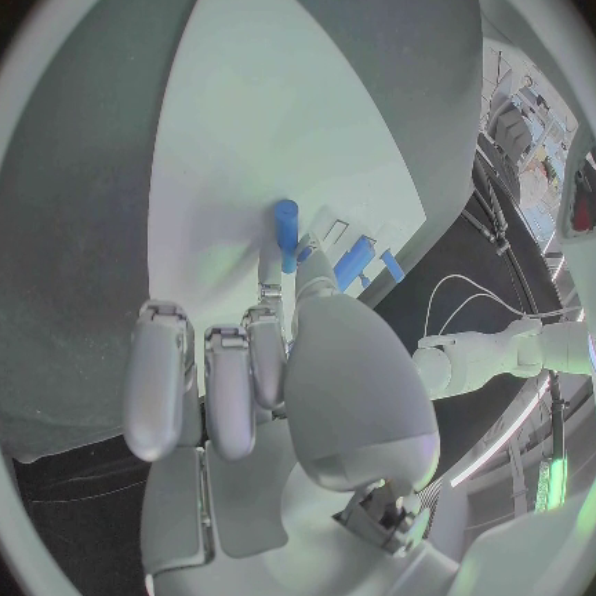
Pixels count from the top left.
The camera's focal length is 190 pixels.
Which is further off, the spot at pixel column 447, row 407 or the spot at pixel column 247, row 186?
the spot at pixel column 447, row 407
Can you tell how much farther the camera is from the spot at pixel column 433, row 186 than from the spot at pixel column 213, row 210?
13.4 cm
What is the distance between the spot at pixel column 287, row 209 and the spot at pixel column 215, row 297, measured point to point?
7.9 cm
what is distance of the spot at pixel column 385, row 111 to the camera
9.4 cm
